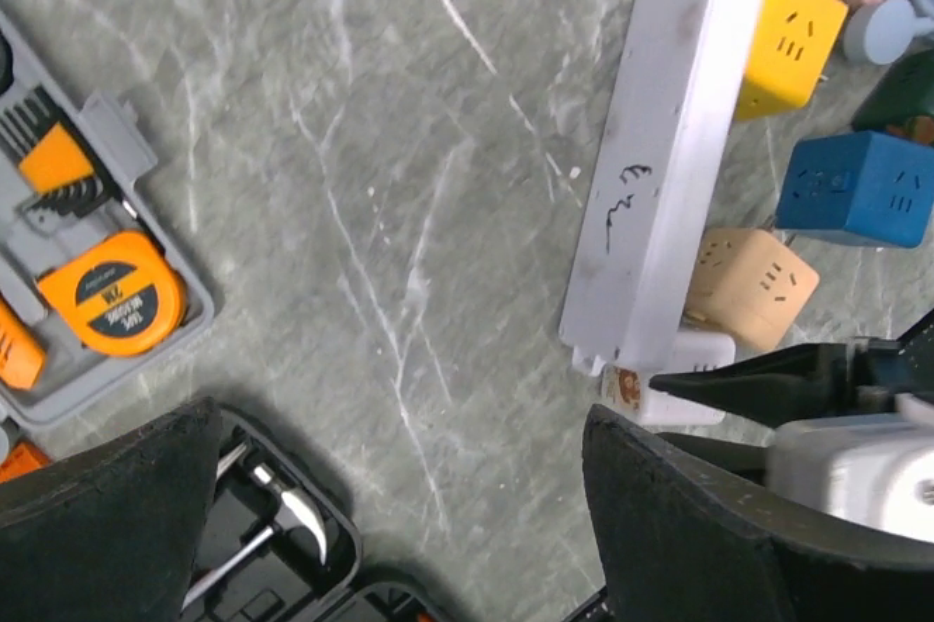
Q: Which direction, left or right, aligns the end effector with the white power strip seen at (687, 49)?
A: right
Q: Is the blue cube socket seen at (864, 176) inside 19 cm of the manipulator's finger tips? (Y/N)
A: N
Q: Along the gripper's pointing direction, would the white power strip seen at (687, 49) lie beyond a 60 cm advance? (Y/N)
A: N
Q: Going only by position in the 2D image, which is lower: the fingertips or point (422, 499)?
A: point (422, 499)
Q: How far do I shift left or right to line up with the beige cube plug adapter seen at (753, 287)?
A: right 7.7 in
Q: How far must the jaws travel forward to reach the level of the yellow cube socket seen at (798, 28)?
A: approx. 10.2 in
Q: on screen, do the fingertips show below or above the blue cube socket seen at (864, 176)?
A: below
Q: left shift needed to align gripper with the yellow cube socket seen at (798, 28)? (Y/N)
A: N
